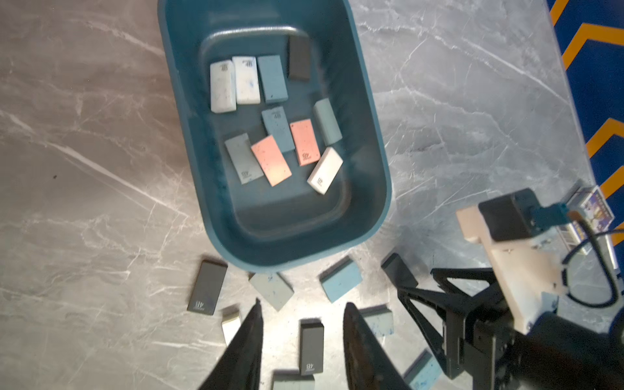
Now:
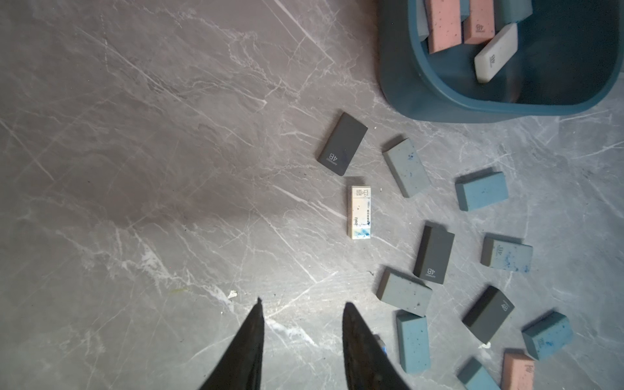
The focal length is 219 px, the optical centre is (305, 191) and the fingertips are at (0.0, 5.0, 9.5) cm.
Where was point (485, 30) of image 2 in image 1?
[310, 156]
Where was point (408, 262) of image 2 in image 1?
[293, 361]
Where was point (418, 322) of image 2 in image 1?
out of view
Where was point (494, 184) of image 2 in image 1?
[348, 273]
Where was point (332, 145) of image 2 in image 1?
[197, 293]
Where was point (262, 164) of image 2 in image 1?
[136, 328]
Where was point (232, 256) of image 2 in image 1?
out of view
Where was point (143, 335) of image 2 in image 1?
out of view
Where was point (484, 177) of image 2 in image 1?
[339, 270]
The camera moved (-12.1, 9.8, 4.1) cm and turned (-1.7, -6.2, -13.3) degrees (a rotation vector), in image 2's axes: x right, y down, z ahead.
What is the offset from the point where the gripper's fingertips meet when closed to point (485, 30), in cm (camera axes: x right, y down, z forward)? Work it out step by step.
Same point in image 1: (310, 156)
Lens distortion: small
With the camera's turn undone = (310, 156) rotated by (1.7, 6.2, 13.3) degrees = (343, 154)
Shift in x = 343 - 485 = -142 px
Pixels from centre = 343 - 305 = 38 px
Depth = (focal length * move right - pixels from centre * move ahead) / shift = (219 * (-12.1) - 38 * 4.1) / (-142) = (-2649.9 - 155.8) / (-142) = -2805.7 / (-142) = 19.8 cm
Right of the camera: about 16.4 cm
Down from the camera: about -13.6 cm
From the fingertips = (right, down, depth) - fingertips = (16.4, -13.6, 19.8) - (0.0, 5.0, 9.5) = (16.4, -18.6, 10.3) cm
Would the fingertips close on that exact spot? no
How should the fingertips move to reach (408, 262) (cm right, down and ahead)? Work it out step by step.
Same point in image 1: (293, 361)
Lens distortion: small
With the camera's turn undone = (293, 361) rotated by (1.7, 6.2, 13.3) degrees = (280, 345)
Shift in x = 280 - 408 = -128 px
Pixels from centre = 280 - 305 = -25 px
Depth = (focal length * move right - pixels from centre * move ahead) / shift = (219 * (-12.1) - (-25) * 4.1) / (-128) = (-2649.9 - (-102.5)) / (-128) = -2547.4 / (-128) = 19.9 cm
Right of the camera: about 9.4 cm
Down from the camera: about 6.1 cm
From the fingertips = (right, down, depth) - fingertips = (9.4, 6.1, 19.9) - (0.0, 5.0, 9.5) = (9.4, 1.1, 10.4) cm
Would the fingertips close on that exact spot? no
